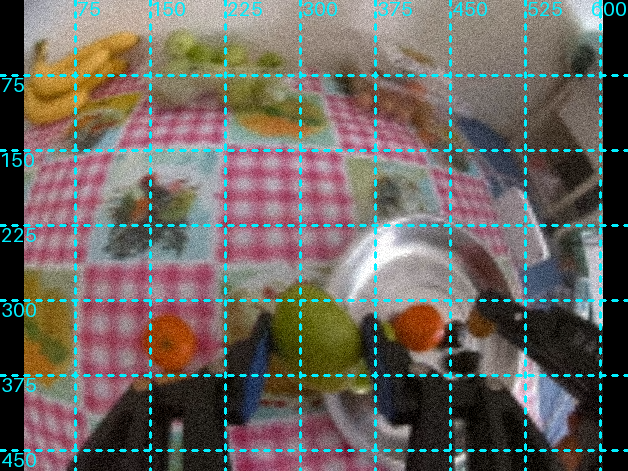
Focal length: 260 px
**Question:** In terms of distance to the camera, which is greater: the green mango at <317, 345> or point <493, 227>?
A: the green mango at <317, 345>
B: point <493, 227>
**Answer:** B

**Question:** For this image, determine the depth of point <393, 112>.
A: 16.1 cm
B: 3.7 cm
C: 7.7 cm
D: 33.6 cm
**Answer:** D

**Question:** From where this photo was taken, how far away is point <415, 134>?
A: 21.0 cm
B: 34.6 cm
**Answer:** B

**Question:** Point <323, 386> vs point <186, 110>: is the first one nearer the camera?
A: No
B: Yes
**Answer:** B

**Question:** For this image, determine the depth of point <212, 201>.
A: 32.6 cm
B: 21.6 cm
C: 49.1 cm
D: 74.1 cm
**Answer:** B

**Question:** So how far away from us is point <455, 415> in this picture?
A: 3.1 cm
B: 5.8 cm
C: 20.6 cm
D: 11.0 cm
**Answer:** B

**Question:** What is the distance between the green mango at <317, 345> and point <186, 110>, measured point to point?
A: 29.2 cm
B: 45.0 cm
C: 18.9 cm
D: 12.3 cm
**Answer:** A

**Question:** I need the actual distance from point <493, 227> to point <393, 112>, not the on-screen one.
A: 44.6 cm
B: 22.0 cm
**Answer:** B

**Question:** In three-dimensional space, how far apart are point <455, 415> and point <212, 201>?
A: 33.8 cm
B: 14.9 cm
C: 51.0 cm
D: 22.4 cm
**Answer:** D

